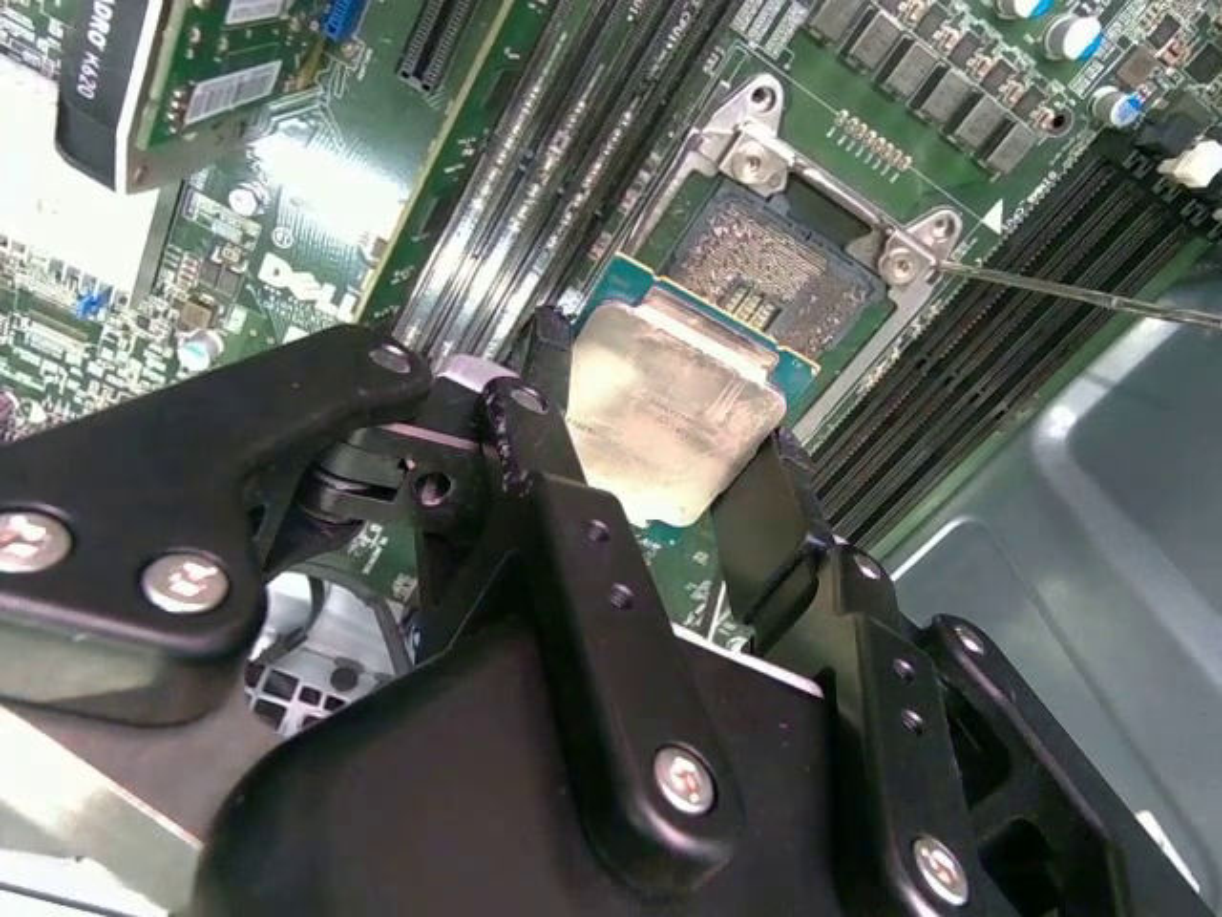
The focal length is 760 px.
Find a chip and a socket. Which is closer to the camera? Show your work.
Chip: pixel (678, 392), depth ≈ 14.2 cm
Socket: pixel (793, 249), depth ≈ 18.6 cm
Compare the depths: 14.2 < 18.6
Closer to the camera: chip
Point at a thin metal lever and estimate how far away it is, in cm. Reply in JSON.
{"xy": [1068, 293], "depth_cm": 15.0}
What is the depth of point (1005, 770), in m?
0.096
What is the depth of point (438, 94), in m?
0.169
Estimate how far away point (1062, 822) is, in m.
0.088
